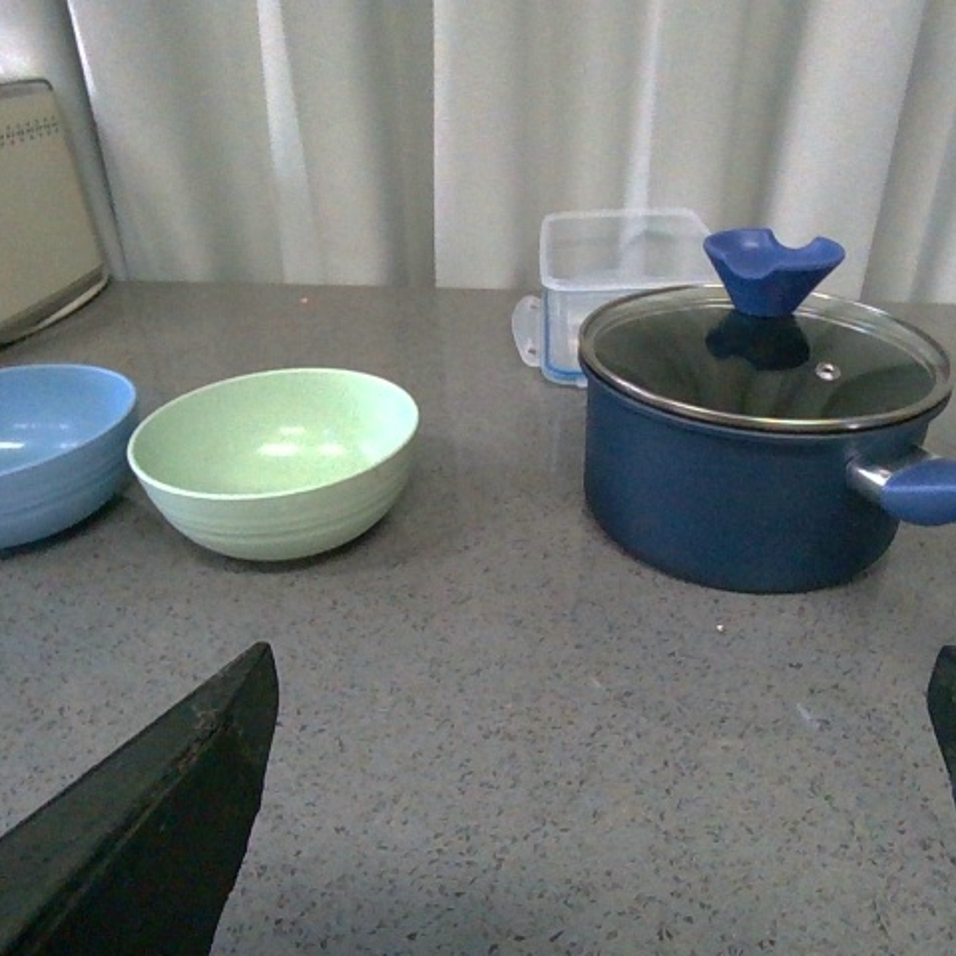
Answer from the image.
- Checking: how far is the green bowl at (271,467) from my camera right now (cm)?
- 43 cm
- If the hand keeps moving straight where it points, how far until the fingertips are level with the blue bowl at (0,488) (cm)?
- 22 cm
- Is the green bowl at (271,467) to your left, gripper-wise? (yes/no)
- Yes
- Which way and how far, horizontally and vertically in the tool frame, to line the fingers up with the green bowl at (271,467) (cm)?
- Left 15 cm / down 14 cm
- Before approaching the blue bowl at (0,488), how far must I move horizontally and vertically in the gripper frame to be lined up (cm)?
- Left 24 cm / down 10 cm
